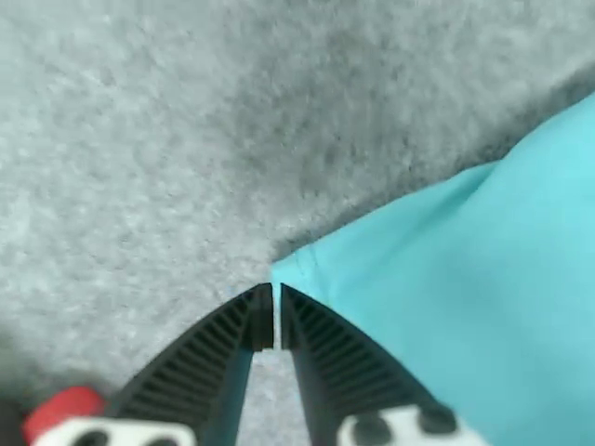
which one is more distant point (x=177, y=179) or the teal shirt @ (x=465, y=279)
Tell me briefly.
My answer is point (x=177, y=179).
what is distance between the teal shirt @ (x=465, y=279) and point (x=177, y=179)
Tell me briefly.
Looks like 0.124m.
Depth order question: does point (x=284, y=175) come after point (x=48, y=260) going away from the camera? (yes/no)
No
What depth does the camera see point (x=145, y=98) at? Tell me briefly.
That's 0.179m.
